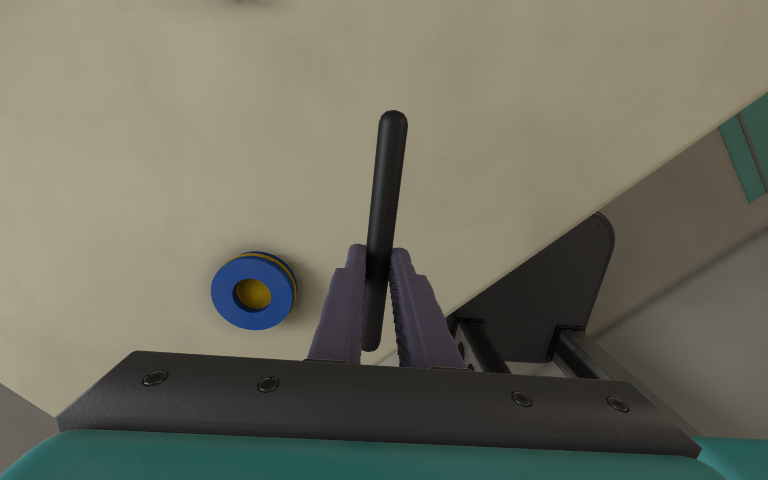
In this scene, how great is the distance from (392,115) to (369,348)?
0.159m

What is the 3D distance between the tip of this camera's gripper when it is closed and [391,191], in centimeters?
5.2

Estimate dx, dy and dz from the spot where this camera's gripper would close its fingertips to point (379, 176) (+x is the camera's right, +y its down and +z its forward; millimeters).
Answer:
(2, -54, -26)

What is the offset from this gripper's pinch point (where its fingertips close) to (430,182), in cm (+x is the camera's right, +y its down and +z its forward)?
(6.2, -8.7, 16.0)

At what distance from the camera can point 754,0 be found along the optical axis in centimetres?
32.3

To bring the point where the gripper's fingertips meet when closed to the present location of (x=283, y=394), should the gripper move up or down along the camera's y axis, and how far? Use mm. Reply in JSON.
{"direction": "down", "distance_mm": 18}

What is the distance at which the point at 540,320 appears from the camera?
3.226ft

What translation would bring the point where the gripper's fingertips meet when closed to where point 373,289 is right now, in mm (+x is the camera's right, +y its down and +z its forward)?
(-3, 19, -5)

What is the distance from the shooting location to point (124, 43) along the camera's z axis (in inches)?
12.28

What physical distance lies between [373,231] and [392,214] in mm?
17

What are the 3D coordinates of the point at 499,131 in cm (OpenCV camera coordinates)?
(13.8, -12.9, 35.3)

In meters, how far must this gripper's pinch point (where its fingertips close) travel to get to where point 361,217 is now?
0.177

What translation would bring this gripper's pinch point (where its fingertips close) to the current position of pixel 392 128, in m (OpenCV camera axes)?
(0.009, -0.080, -0.035)

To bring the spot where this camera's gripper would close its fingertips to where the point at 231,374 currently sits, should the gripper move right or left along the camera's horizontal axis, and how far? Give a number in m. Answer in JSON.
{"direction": "left", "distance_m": 0.030}

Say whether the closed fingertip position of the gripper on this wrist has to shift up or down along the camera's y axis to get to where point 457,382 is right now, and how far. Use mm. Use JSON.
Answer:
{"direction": "down", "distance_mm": 20}

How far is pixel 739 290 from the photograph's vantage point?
3.631 ft

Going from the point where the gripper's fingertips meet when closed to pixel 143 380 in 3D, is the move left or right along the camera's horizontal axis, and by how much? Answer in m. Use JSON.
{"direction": "left", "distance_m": 0.047}

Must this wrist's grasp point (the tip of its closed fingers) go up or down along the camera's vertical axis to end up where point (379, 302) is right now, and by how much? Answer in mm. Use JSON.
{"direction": "down", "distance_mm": 28}

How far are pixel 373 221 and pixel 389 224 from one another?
10 millimetres

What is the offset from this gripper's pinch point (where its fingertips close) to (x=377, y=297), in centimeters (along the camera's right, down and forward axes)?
(0.0, 2.4, -0.3)
